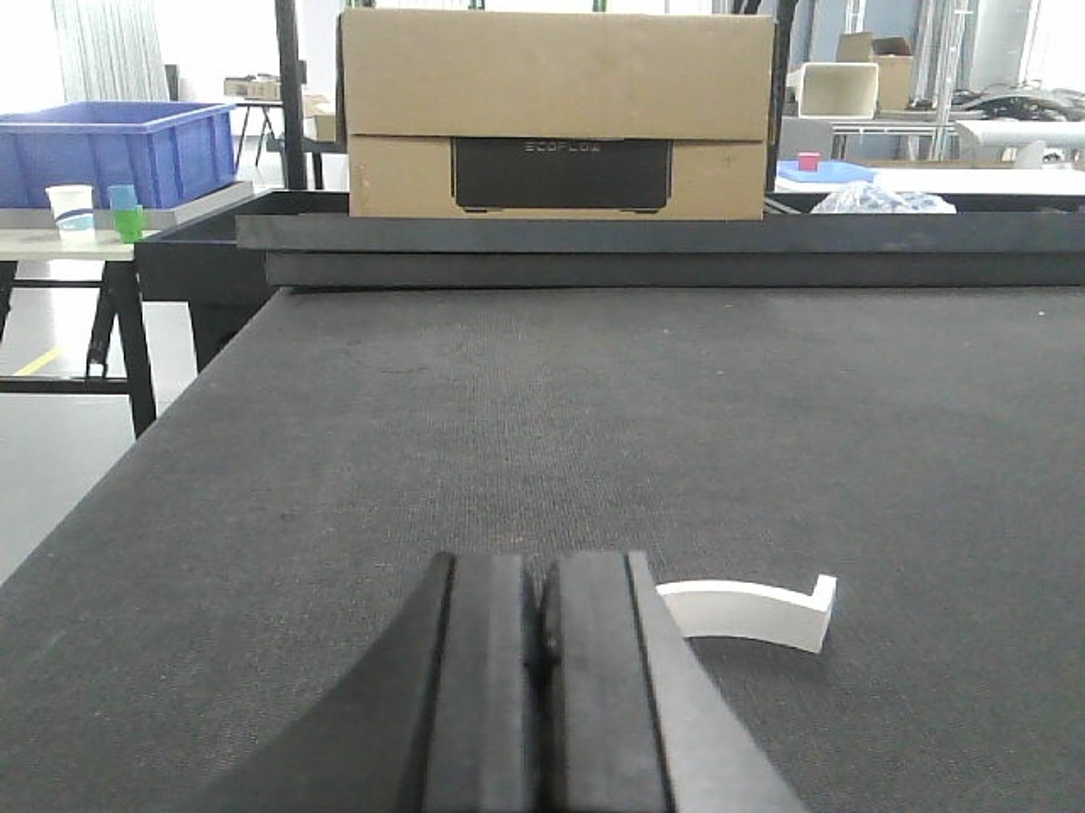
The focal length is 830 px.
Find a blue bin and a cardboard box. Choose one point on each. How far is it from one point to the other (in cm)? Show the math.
Blue bin: at (172, 148), depth ≈ 150.1 cm
Cardboard box: at (641, 110), depth ≈ 90.5 cm
Gap in the image plane ≈ 76.4 cm
Depth gap = 150.1 - 90.5 = 59.6 cm
Straight-line distance = √(gap in the image plane² + depth gap²) = √(76.4² + 59.6²) = 96.9 cm
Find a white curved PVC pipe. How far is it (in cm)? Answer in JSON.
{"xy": [706, 608], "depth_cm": 35.8}
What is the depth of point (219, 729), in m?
0.308
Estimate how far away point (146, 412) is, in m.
1.374
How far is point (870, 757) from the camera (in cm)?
29.9
